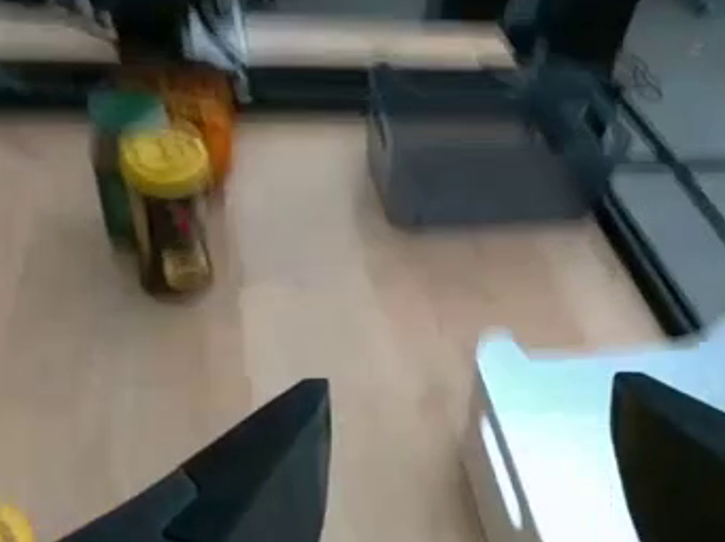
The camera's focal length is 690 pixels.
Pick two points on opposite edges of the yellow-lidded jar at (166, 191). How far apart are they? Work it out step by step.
True size ~ 10.4 cm
Edge pixels: (162, 131), (173, 292)
Apparent size = sqrt((173 - 162)**2 + (292 - 131)**2) = 161 px
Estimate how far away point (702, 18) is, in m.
3.320
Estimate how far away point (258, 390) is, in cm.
41.9
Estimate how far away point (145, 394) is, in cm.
40.5
